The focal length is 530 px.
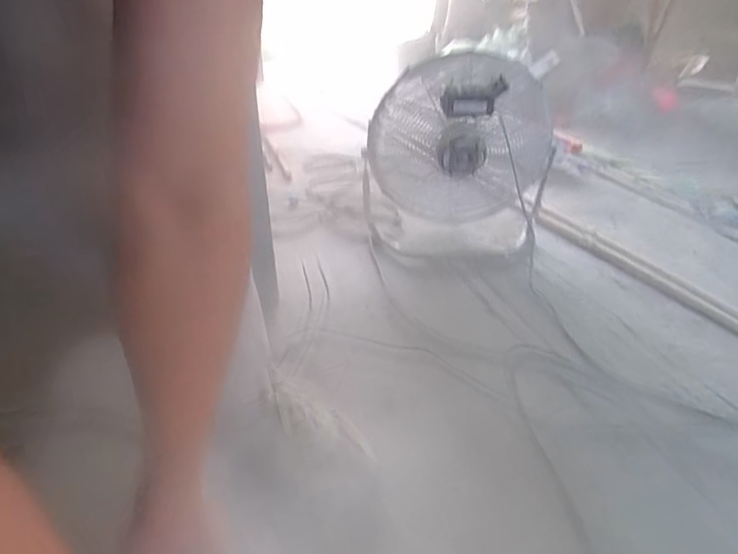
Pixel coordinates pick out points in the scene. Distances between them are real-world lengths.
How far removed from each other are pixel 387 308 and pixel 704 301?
66.3 centimetres

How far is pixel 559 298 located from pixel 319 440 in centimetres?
65.9

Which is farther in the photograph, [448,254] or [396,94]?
[448,254]

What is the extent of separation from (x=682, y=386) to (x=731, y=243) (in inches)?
26.33

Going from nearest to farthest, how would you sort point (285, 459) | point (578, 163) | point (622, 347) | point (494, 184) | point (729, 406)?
point (285, 459) < point (729, 406) < point (622, 347) < point (494, 184) < point (578, 163)

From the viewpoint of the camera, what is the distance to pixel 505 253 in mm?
1324

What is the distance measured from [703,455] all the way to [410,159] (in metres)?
1.01

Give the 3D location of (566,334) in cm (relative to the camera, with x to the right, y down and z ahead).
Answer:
(37.8, 11.1, 101.2)

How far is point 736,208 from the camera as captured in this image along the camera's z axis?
1.64 m

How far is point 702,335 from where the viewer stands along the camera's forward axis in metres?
1.01

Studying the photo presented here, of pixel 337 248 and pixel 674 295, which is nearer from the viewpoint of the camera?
pixel 674 295

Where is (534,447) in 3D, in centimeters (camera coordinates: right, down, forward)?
(23.8, 24.5, 75.8)

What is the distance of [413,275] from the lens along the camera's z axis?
1.30 m

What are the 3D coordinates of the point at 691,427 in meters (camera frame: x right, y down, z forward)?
(0.493, 0.230, 0.808)

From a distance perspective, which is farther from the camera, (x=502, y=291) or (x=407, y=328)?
(x=502, y=291)

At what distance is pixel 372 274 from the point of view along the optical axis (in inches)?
50.33

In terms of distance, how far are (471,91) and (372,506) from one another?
92.5cm

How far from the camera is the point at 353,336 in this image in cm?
106.3

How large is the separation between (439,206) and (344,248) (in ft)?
0.95

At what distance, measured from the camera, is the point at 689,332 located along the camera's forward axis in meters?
1.03

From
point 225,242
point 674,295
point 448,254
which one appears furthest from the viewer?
point 448,254

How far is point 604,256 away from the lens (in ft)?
4.34

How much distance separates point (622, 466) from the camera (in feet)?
2.44
